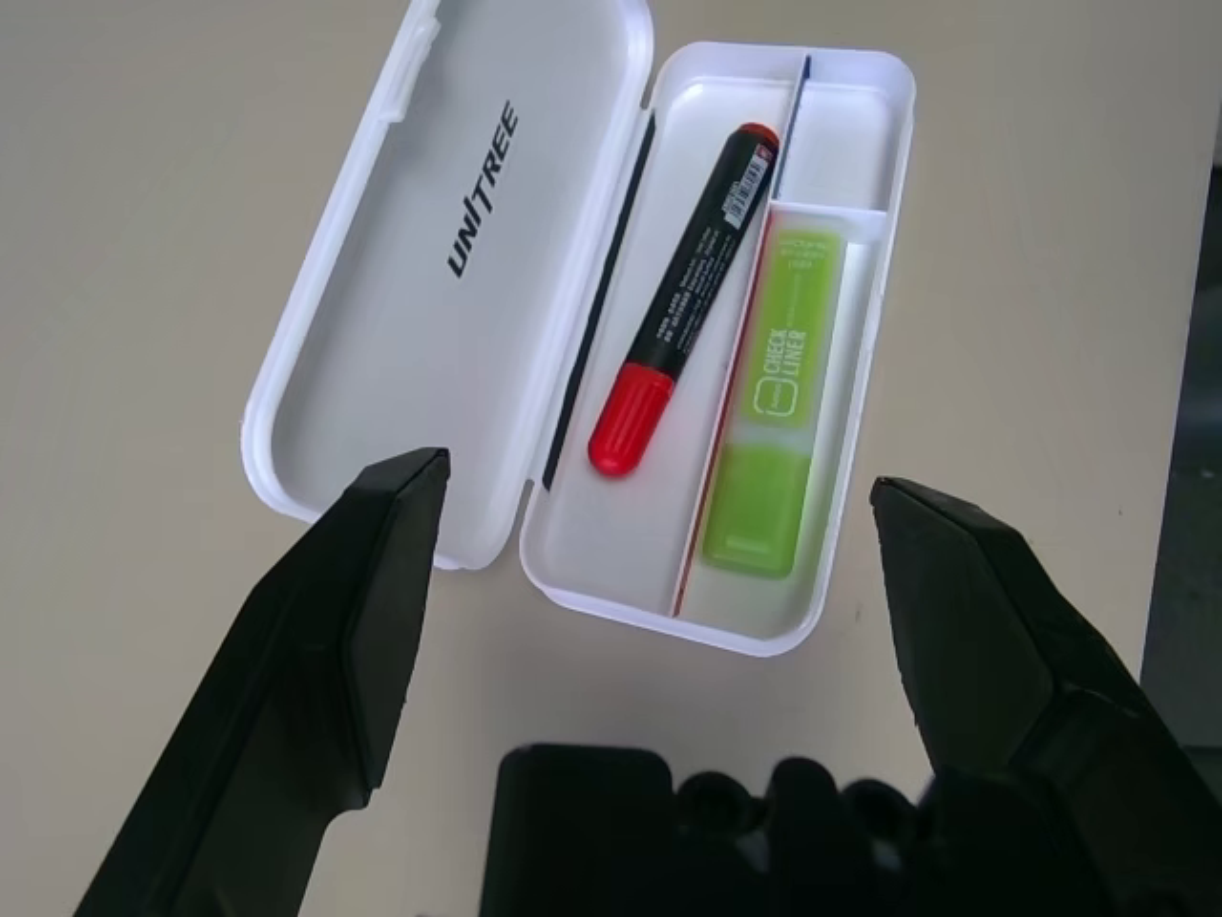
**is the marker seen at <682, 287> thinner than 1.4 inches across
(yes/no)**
yes

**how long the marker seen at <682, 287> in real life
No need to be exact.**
approximately 5 inches

